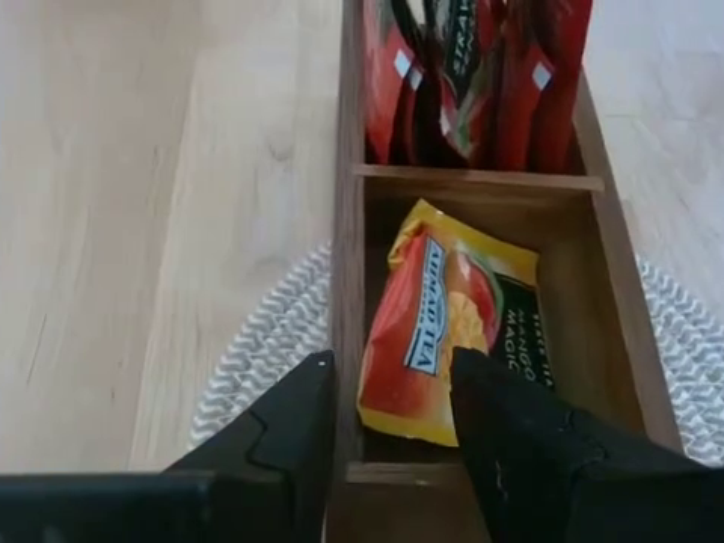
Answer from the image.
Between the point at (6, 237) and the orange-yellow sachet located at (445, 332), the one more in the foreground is the orange-yellow sachet located at (445, 332).
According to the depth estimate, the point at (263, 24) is 22.2 cm from the camera.
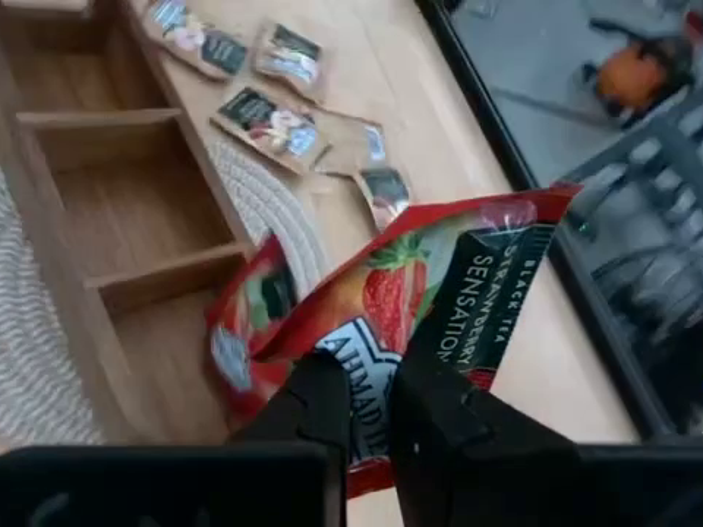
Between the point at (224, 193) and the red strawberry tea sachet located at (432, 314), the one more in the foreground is the red strawberry tea sachet located at (432, 314).
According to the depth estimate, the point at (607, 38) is 365.6 cm from the camera.
